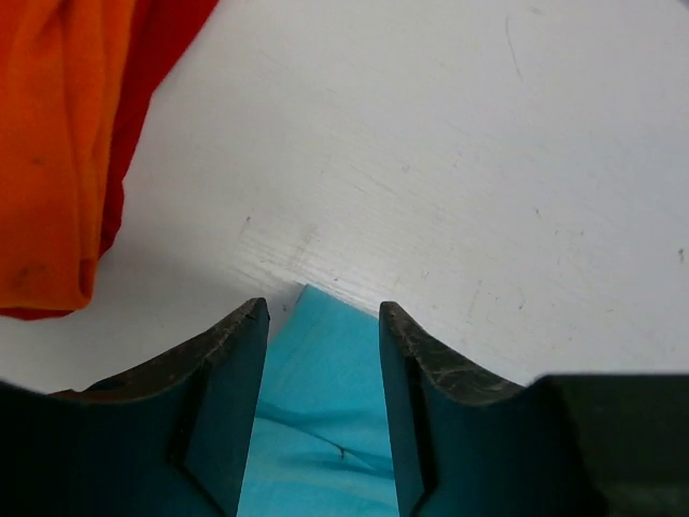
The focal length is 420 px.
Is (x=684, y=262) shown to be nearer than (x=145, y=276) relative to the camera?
No

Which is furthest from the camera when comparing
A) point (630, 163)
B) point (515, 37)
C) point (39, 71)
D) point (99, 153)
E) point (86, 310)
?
point (630, 163)

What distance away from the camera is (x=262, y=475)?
208 mm

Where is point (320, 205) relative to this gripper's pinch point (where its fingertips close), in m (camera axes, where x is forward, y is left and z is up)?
(0.077, 0.003, 0.047)

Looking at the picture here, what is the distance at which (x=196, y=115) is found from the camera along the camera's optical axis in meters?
0.211

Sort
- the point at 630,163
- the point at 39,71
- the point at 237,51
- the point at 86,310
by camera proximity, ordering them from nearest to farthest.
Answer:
the point at 39,71 → the point at 86,310 → the point at 237,51 → the point at 630,163

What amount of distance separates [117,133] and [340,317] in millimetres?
139

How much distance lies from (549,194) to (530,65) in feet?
0.274

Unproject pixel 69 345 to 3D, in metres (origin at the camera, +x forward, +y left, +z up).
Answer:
(0.191, 0.122, -0.038)

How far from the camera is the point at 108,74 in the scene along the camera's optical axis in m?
0.165

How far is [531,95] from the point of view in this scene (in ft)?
0.874

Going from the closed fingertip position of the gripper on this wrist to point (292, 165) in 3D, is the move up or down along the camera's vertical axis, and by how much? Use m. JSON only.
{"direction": "up", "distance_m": 0.068}

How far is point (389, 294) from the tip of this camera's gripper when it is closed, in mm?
92

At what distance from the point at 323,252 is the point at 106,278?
10.6cm

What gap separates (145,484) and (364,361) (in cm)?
16.9

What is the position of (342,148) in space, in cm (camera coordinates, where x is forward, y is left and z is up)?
(23.1, -0.4, 6.3)

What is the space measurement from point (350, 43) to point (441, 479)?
0.229m

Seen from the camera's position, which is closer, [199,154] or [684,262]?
[199,154]

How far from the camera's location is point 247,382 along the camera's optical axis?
12.2 centimetres

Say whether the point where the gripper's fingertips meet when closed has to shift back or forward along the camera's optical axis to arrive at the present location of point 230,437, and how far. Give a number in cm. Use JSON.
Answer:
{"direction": "back", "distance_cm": 4.5}

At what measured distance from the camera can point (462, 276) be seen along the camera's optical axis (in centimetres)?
24.8

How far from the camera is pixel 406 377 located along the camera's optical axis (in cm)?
8.9

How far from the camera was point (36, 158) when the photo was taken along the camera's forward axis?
0.140m

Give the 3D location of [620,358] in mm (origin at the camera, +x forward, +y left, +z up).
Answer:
(278, -189, -64)

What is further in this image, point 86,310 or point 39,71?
point 86,310

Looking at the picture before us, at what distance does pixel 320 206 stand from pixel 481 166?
0.104m

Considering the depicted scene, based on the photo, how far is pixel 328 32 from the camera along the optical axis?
0.759 feet
